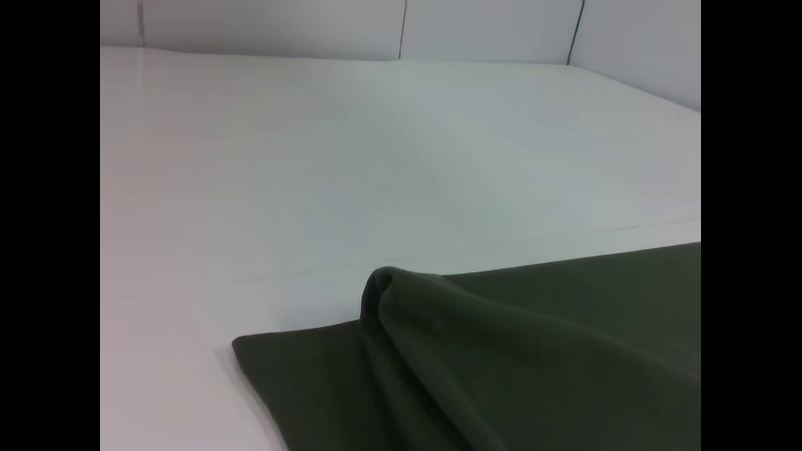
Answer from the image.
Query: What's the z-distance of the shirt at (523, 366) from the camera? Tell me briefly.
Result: Close to 30.1 cm.
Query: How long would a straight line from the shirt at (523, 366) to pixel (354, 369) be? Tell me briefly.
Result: Roughly 8.9 cm.
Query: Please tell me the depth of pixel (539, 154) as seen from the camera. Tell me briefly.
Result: Looks like 62.3 cm.
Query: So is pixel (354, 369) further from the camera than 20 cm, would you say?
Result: Yes
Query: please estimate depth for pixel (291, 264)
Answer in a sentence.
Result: It's about 36.1 cm away.
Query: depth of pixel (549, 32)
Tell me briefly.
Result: Close to 108.9 cm.
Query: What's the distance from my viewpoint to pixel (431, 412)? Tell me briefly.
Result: Close to 26.3 cm.
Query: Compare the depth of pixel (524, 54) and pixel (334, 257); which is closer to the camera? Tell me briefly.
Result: Should be pixel (334, 257).
